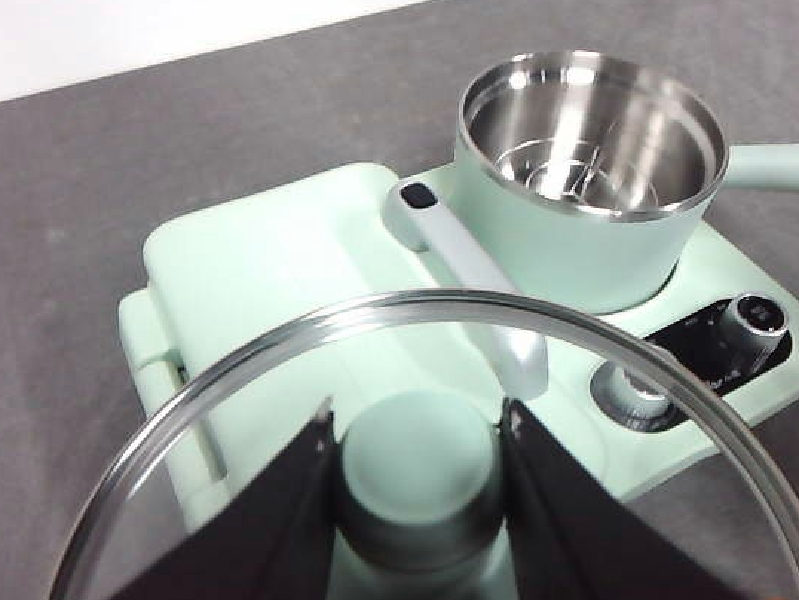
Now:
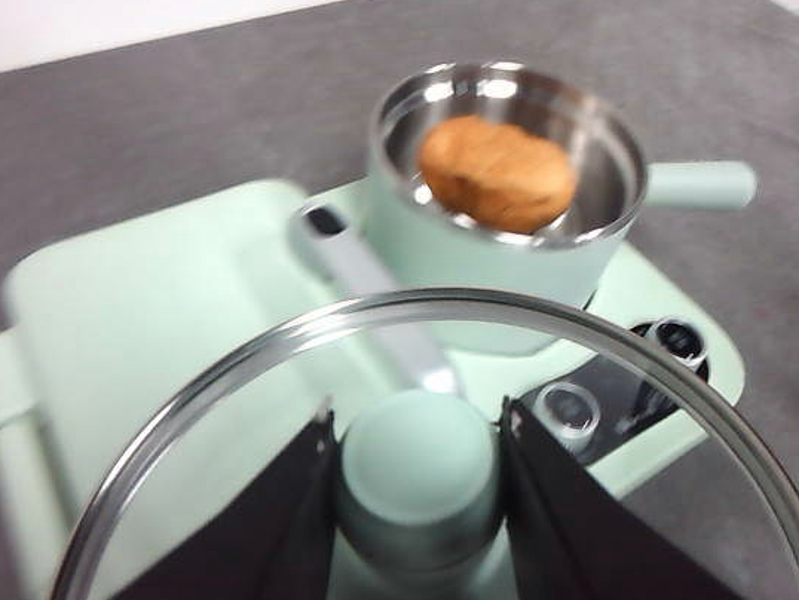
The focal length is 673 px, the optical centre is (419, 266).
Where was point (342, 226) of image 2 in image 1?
[432, 201]
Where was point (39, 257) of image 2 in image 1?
[164, 231]
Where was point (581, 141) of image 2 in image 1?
[659, 123]
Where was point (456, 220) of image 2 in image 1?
[540, 195]
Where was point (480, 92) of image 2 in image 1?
[562, 79]
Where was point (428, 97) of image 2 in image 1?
[512, 84]
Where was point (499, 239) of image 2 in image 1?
[581, 210]
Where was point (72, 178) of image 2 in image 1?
[186, 166]
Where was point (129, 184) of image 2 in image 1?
[236, 172]
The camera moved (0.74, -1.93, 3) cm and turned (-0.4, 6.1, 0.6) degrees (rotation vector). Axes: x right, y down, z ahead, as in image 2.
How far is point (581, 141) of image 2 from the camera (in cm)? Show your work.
Same point in image 1: (659, 123)
Lens distortion: small
Corrected for the turn = (659, 123) rotated by (0.4, -6.1, -0.6) degrees = (580, 121)
Shift in y = 121 − 141 = -20 px
Pixels from centre = 121 − 266 = -145 px
Depth = (focal length × move down − pixels from centre × move ahead) ÷ shift = (673 × (-1.93) − (-145) × 3) ÷ (-20) = (-1298.89 − (-435)) ÷ (-20) = -863.89 ÷ (-20) = 43.2 cm
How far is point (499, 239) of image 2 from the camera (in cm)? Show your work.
Same point in image 1: (581, 210)
Lens distortion: small
Corrected for the turn = (581, 210) rotated by (0.4, -6.1, -0.6) degrees = (506, 205)
Shift in y = 205 − 239 = -34 px
Pixels from centre = 205 − 266 = -61 px
Depth = (focal length × move down − pixels from centre × move ahead) ÷ shift = (673 × (-1.93) − (-61) × 3) ÷ (-34) = (-1298.89 − (-183)) ÷ (-34) = -1115.89 ÷ (-34) = 32.8 cm
